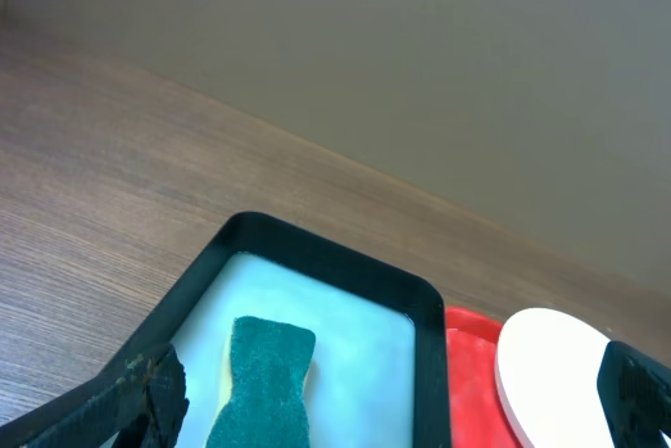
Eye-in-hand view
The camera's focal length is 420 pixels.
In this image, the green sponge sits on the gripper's left.
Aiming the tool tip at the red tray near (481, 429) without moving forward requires 0.068 m right and 0.207 m down.
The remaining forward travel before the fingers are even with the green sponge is 0.081 m.
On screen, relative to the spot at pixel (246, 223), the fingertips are lower.
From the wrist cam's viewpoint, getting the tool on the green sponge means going down.
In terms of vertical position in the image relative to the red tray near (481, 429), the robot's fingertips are further up.
